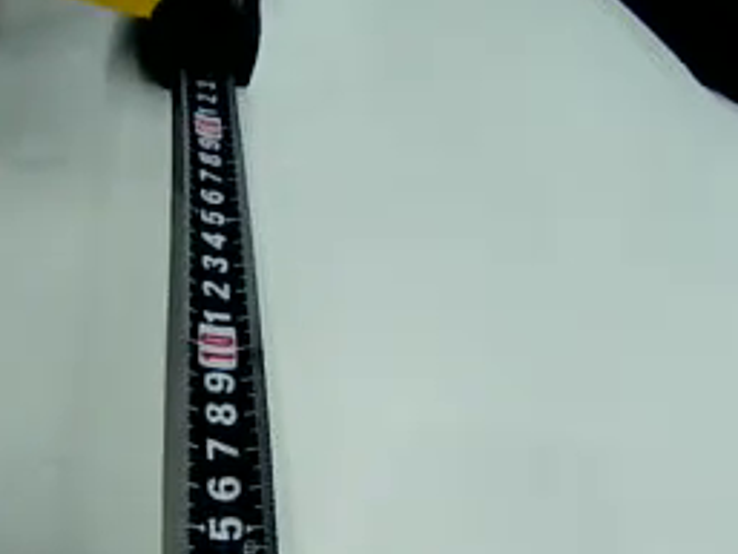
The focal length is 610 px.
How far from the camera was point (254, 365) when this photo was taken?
0.155m

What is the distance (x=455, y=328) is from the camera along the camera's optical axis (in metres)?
0.192

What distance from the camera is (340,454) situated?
15.6cm

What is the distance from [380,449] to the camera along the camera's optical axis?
160 mm

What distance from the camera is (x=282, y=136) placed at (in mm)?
235

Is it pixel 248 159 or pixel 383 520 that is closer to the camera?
pixel 383 520

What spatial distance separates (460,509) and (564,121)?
0.209 metres

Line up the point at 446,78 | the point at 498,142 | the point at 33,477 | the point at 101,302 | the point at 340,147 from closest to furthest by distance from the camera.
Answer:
1. the point at 33,477
2. the point at 101,302
3. the point at 340,147
4. the point at 498,142
5. the point at 446,78

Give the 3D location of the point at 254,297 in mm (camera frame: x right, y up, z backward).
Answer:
(-32, -6, -170)

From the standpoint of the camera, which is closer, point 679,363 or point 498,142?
point 679,363

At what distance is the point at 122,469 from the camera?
0.459 feet

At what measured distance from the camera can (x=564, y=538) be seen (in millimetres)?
157

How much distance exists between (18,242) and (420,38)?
22.9 centimetres

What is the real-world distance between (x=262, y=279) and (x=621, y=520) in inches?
5.23

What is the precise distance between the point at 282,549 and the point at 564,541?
0.081 metres

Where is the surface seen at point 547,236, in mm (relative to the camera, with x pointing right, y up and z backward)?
(70, 18, -231)

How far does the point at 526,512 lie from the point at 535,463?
15mm

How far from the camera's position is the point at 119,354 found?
0.526 ft

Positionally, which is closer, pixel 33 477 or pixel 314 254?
pixel 33 477

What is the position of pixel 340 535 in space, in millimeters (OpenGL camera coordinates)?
(-5, -64, -143)

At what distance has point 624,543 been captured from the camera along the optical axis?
0.160 meters

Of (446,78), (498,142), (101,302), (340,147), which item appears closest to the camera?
(101,302)

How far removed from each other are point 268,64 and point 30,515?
0.711ft
